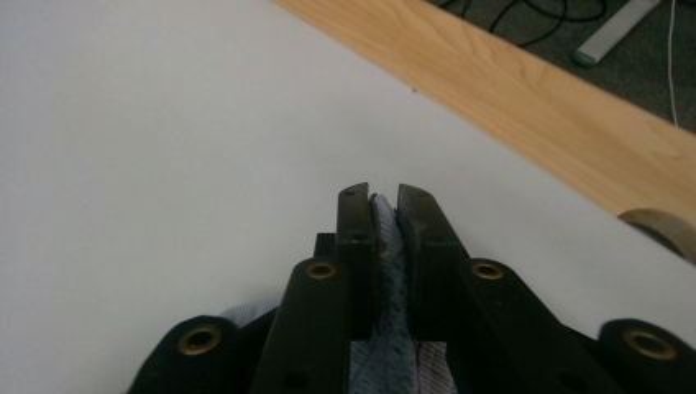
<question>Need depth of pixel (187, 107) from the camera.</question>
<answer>8.6in</answer>
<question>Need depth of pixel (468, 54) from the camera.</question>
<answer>10.1in</answer>
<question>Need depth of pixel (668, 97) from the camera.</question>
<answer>39.6in</answer>
